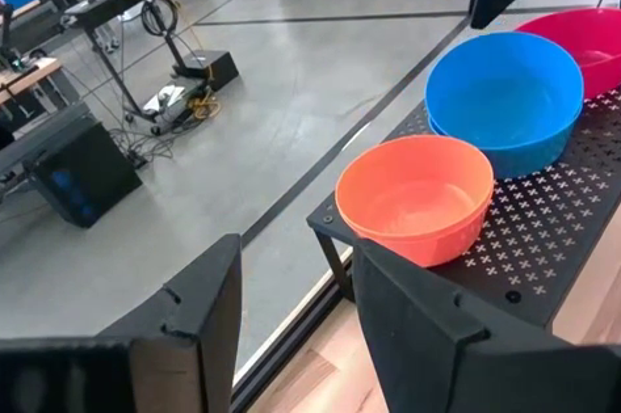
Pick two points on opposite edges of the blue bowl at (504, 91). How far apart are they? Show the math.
Actual span: about 12.7 cm
Edges: (448, 53), (566, 140)
Span in the image = sqrt((566 - 448)^2 + (140 - 53)^2) = 147 px
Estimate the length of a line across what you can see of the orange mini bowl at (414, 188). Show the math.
Actual span: about 11.4 cm
Edges: (355, 161), (481, 222)
Span in the image = sqrt((481 - 355)^2 + (222 - 161)^2) = 140 px
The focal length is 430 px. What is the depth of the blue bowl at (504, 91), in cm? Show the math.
Depth = focal length * actual span / span in the image = 430 * 12.7 / 147 = 37.1 cm
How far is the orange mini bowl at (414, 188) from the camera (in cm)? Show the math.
Depth = focal length * actual span / span in the image = 430 * 11.4 / 140 = 35.0 cm
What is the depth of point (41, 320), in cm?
201.8
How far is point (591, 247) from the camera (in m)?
0.294
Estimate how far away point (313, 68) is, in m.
3.067
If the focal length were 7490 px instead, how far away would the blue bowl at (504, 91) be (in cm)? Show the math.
Depth = focal length * actual span / span in the image = 7490 * 12.7 / 147 = 647.1 cm
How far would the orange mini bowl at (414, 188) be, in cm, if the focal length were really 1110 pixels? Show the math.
Depth = focal length * actual span / span in the image = 1110 * 11.4 / 140 = 90.4 cm
